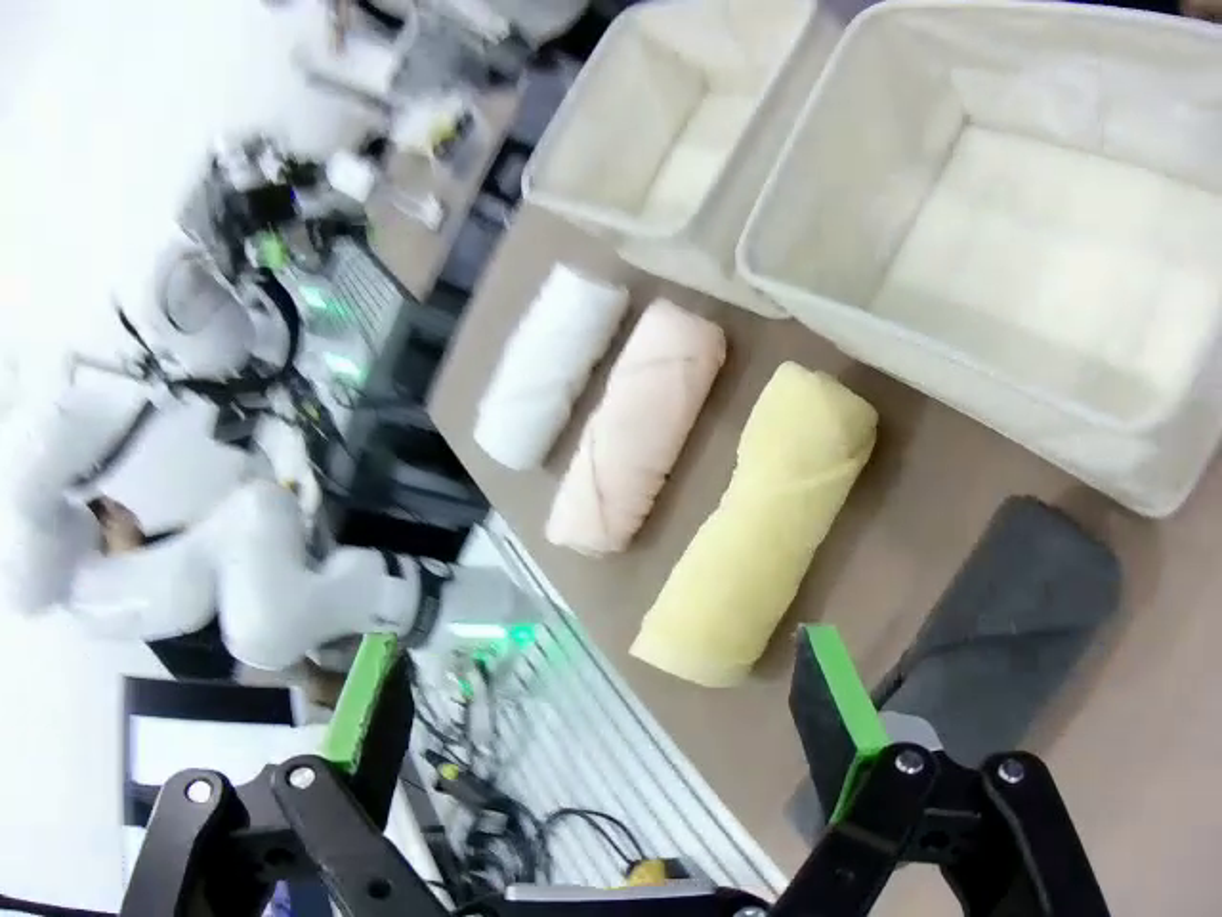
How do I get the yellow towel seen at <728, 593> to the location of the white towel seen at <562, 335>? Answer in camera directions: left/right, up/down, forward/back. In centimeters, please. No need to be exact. left: 12, up: 20, forward: 22
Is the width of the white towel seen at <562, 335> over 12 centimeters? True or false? false
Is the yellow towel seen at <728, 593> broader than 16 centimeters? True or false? false
